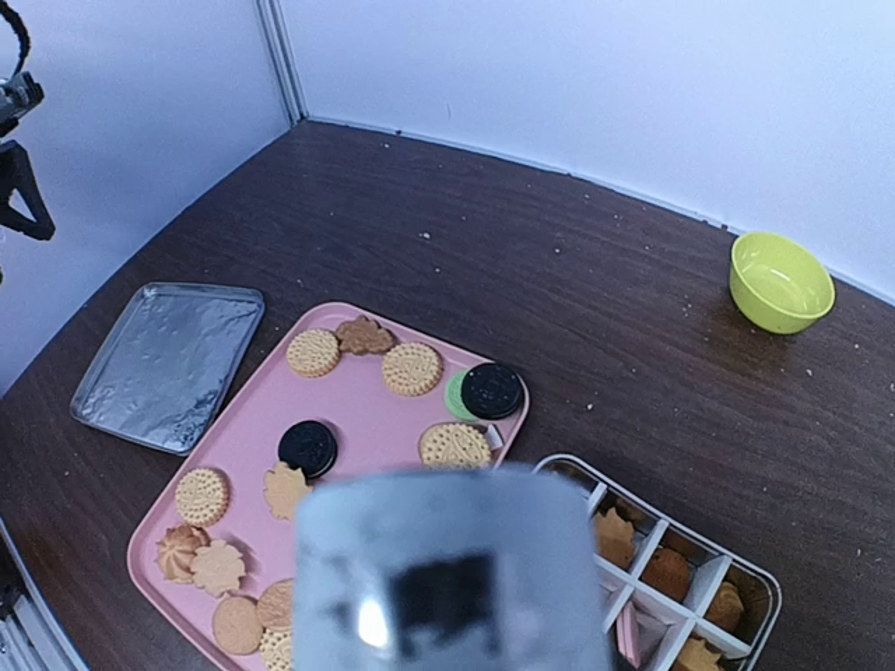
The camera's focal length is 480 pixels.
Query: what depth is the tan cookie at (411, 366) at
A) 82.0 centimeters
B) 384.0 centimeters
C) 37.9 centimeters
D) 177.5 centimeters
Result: C
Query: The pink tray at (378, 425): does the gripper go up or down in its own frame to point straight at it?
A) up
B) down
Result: B
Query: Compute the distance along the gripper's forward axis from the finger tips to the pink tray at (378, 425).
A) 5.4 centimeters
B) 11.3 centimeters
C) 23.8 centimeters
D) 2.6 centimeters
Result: C
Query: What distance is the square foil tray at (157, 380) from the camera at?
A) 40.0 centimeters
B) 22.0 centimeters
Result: A
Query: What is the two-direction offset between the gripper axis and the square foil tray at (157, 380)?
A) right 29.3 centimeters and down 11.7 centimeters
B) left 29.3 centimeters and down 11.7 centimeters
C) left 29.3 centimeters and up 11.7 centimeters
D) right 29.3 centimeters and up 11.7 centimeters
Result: B
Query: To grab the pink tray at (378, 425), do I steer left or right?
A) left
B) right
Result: A
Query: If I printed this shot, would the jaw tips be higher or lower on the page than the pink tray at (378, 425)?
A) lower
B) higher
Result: A
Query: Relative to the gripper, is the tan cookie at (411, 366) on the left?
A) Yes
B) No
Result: A
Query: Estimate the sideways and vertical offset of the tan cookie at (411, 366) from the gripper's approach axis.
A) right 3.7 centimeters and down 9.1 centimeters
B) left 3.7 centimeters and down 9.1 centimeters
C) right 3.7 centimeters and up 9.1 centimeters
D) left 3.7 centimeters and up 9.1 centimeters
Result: B
